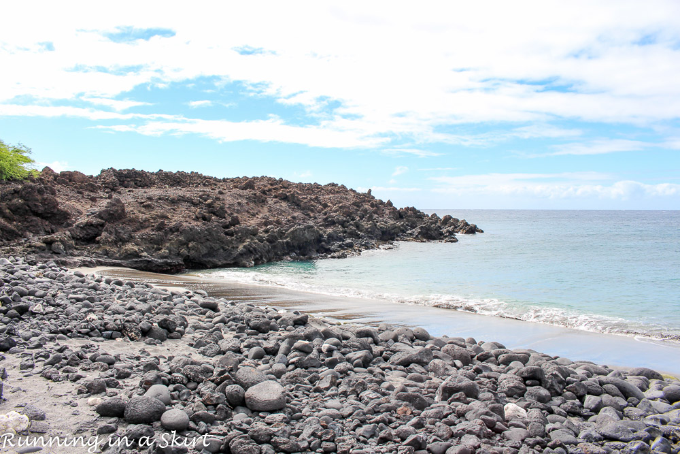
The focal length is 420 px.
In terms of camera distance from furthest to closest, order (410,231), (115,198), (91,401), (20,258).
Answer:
(410,231), (115,198), (20,258), (91,401)

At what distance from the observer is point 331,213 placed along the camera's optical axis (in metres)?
33.4

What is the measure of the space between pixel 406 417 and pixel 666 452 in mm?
2459

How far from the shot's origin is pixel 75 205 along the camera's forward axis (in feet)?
67.8

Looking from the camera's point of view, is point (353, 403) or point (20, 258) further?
point (20, 258)

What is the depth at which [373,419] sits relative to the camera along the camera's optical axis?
4168mm

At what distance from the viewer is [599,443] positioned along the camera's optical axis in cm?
416

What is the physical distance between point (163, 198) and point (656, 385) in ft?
78.4

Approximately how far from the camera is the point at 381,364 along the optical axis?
19.5ft

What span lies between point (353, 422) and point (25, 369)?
12.3 ft

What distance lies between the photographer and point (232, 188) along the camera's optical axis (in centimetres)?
3073

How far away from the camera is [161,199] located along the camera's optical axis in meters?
24.1

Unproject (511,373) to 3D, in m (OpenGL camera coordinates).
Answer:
(2.34, -2.00, -5.71)

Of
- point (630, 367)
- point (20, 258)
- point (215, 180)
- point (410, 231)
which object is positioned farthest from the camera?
point (410, 231)

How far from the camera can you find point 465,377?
5.28 m

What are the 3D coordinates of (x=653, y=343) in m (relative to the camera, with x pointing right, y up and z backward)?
(7.04, -2.61, -9.38)

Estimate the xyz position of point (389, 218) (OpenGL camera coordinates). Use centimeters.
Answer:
(476, 78, -3981)

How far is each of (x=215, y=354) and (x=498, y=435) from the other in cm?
389

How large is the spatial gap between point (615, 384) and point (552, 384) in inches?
39.3

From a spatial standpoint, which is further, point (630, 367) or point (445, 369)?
point (630, 367)

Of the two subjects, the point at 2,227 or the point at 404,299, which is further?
the point at 2,227

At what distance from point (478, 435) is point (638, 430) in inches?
72.1

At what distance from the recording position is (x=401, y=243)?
36000 mm
